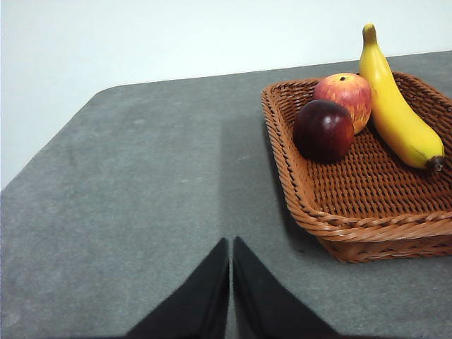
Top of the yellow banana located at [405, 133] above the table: 12 cm
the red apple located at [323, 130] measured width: 6 cm
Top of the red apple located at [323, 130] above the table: 7 cm
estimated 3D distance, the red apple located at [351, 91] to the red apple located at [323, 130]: 7 cm
